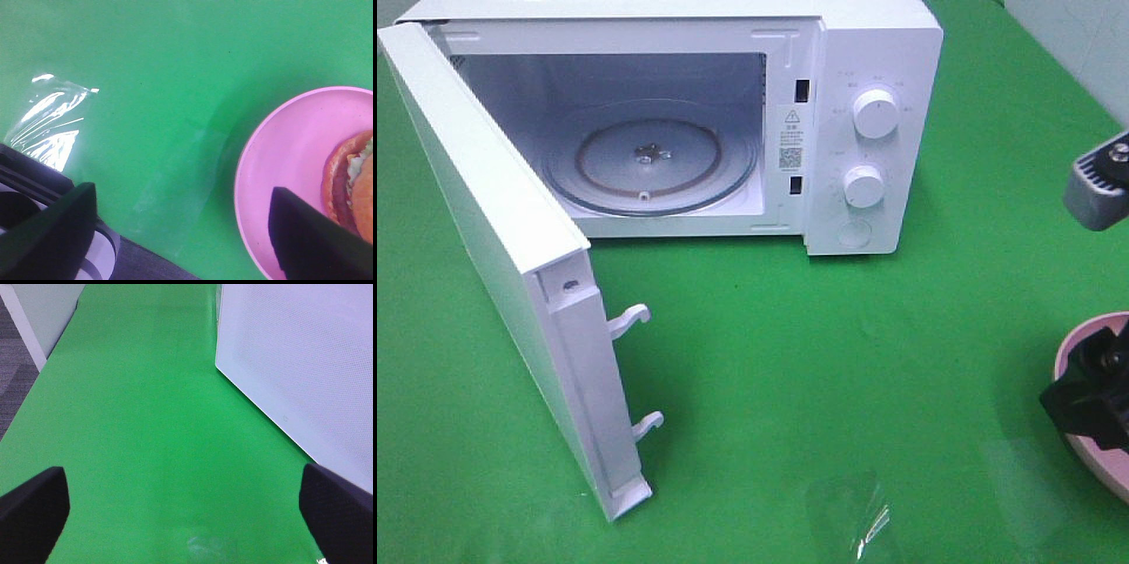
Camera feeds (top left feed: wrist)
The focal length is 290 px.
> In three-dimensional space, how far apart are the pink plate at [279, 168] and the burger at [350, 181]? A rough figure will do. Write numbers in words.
Six centimetres.
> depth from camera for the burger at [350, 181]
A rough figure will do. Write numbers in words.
Twenty-six centimetres.
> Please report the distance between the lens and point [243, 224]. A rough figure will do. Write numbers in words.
Twenty-seven centimetres.
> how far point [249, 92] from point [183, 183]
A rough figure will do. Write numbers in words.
Eleven centimetres.
